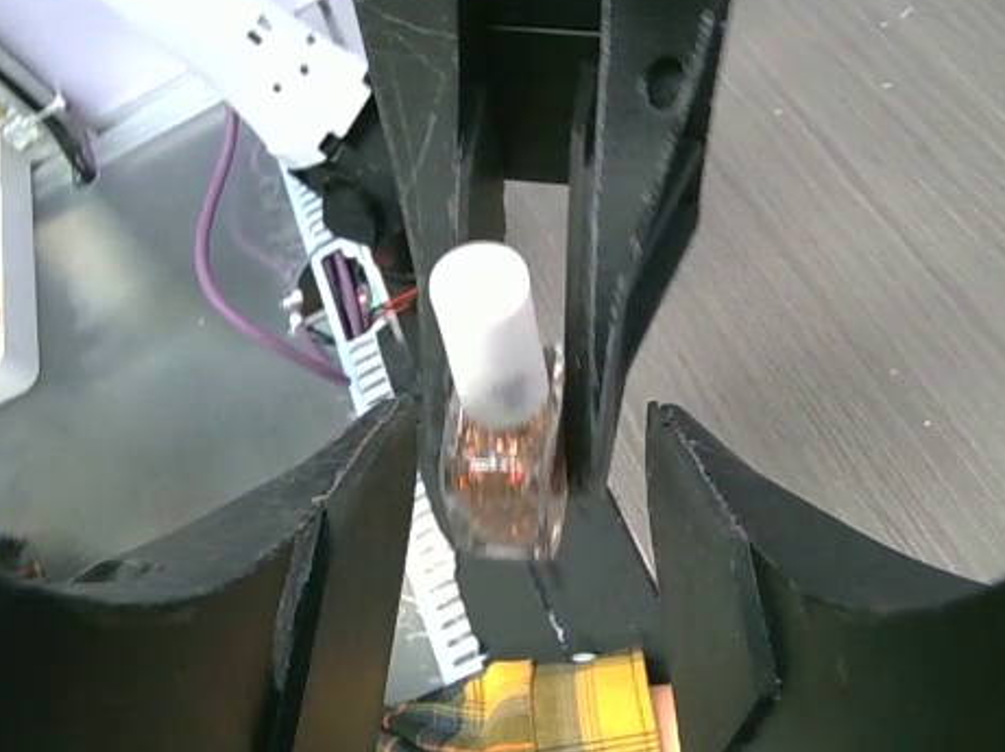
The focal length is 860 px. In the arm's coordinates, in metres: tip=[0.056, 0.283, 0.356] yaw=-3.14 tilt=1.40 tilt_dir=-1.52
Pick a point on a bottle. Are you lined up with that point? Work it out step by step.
Bottle: pixel (502, 452)
Going straight down, the gripper lands at: (525, 418)
Error right in the image ≈ -0.004 m
Error up in the image ≈ -0.006 m
Image right, in the arm's axes = (cos(yaw), sin(yaw)) = (cos(-3.14), sin(-3.14)) = (-1.000, -0.002)
Image up, in the arm's axes = (-sin(yaw), cos(yaw)) = (0.002, -1.000)
Move = error right × image right + error up × image up = -0.004 × (-1.000, -0.002) + (-0.006) × (0.002, -1.000) = (0.004, 0.006) m
Goal = tip + move = (0.056, 0.283) + (0.004, 0.006) = (0.060, 0.289) m
Length of the move = √(0.004² + 0.006²) = 0.007 m
Lined up (within 0.02 m)? 0.007 < 0.02, so yes
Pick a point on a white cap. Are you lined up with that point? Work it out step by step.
White cap: pixel (478, 284)
Going straight down, the gripper lands at: (525, 418)
Error right in the image ≈ 0.002 m
Error up in the image ≈ 0.008 m
Image right, in the arm's axes = (cos(yaw), sin(yaw)) = (cos(-3.14), sin(-3.14)) = (-1.000, -0.002)
Image up, in the arm's axes = (-sin(yaw), cos(yaw)) = (0.002, -1.000)
Move = error right × image right + error up × image up = 0.002 × (-1.000, -0.002) + 0.008 × (0.002, -1.000) = (-0.002, -0.008) m
Goal = tip + move = (0.056, 0.283) + (-0.002, -0.008) = (0.054, 0.275) m
Length of the move = √((-0.002)² + (-0.008)²) = 0.008 m
Lined up (within 0.02 m)? 0.008 < 0.02, so yes
